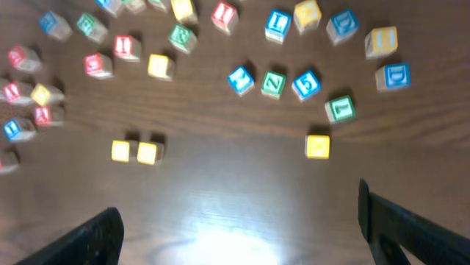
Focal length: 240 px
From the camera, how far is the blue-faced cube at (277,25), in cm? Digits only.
35
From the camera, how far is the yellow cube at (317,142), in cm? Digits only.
34
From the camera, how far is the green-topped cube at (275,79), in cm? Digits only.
35
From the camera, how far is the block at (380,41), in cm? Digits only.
33
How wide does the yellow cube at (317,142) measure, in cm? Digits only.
3
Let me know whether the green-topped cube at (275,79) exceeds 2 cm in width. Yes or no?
Yes.
